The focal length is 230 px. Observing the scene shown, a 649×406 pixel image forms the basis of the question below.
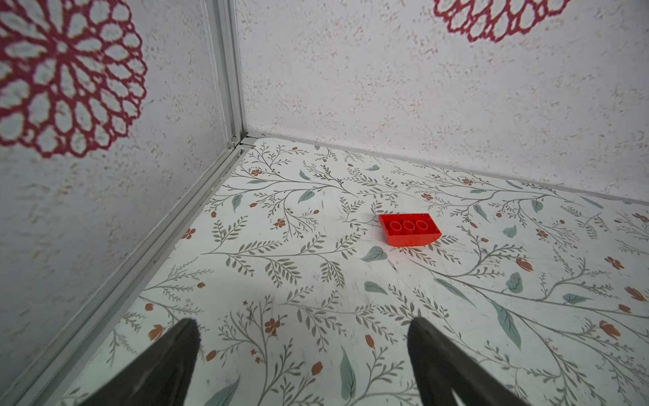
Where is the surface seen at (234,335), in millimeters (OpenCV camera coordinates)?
(-61, 103, 186)

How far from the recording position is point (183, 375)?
88mm

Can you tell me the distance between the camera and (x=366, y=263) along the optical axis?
240 mm

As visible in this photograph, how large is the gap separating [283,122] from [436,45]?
270mm

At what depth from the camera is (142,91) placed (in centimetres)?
27.0

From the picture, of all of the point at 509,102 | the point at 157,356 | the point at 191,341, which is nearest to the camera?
the point at 157,356

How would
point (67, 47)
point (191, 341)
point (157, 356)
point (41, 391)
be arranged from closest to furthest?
1. point (157, 356)
2. point (191, 341)
3. point (41, 391)
4. point (67, 47)

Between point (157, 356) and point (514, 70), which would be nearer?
point (157, 356)

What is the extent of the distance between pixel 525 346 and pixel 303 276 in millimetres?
199

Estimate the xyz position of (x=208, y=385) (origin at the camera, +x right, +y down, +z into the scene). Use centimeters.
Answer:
(-7.1, 12.4, 16.2)

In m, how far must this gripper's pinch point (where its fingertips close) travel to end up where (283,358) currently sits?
0.106

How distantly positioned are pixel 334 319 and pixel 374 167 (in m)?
0.241

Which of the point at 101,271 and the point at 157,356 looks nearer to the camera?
the point at 157,356

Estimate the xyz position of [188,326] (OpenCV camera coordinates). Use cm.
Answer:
(-4.9, 4.8, 9.2)

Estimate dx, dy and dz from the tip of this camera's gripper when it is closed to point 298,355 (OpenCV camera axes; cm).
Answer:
(-0.8, 6.4, 8.4)

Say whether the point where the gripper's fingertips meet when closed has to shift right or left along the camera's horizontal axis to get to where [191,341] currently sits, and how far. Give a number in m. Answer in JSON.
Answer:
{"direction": "left", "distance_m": 0.049}

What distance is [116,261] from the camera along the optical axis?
261 mm

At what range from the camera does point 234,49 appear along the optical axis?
1.245ft

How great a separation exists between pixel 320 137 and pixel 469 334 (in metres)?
0.353

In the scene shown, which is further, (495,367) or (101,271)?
(101,271)

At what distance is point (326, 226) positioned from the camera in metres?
0.273

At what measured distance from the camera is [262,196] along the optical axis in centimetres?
30.4

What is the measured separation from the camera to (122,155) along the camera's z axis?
0.860ft

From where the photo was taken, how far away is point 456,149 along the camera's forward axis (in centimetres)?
40.0

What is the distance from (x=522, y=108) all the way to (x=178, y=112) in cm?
51.4

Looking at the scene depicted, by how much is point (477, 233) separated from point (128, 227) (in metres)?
0.426

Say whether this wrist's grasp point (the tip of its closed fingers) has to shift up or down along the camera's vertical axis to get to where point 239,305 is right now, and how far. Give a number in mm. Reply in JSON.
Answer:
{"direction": "down", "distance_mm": 37}
